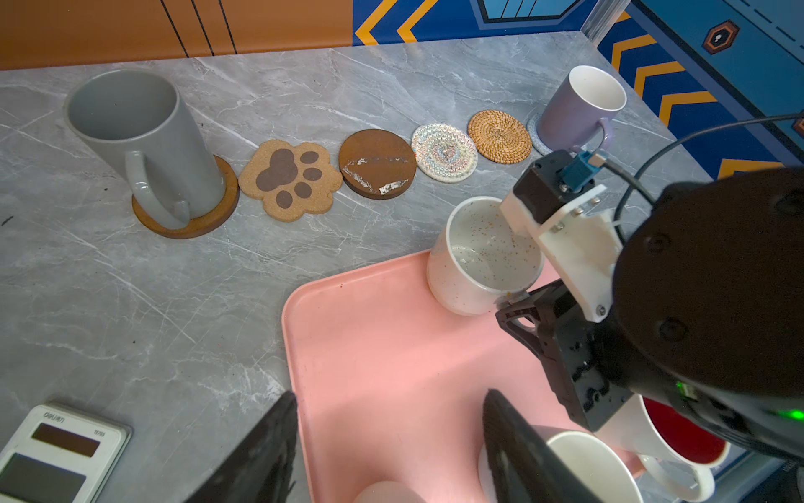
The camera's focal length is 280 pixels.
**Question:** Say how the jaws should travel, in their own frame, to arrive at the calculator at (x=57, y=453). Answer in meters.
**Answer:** 0.262 metres to the left, 0.149 metres down and 0.072 metres forward.

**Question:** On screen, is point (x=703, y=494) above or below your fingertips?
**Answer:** Below.

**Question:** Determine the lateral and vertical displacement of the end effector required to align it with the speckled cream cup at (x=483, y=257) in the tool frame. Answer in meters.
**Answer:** 0.111 metres to the right and 0.071 metres down.

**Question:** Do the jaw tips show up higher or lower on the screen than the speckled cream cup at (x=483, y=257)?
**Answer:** Lower.

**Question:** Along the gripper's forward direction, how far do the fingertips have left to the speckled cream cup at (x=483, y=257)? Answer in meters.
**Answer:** Around 0.228 metres.

